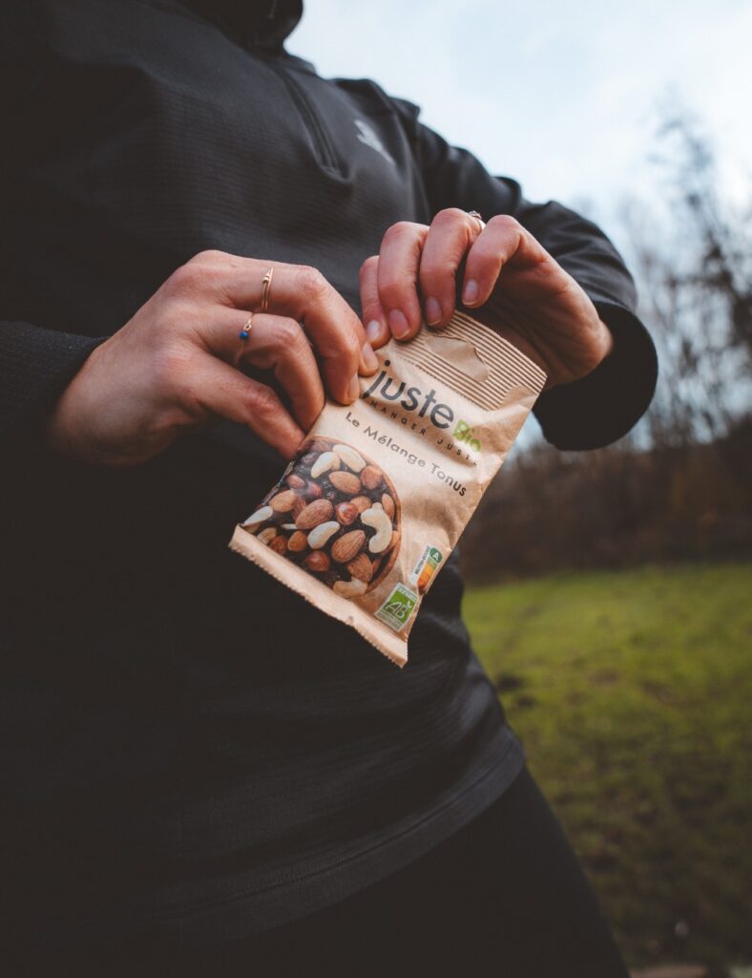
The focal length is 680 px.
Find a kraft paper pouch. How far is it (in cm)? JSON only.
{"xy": [393, 478], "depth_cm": 25.5}
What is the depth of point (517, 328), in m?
0.310
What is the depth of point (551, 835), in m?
0.352
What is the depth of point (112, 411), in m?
0.215
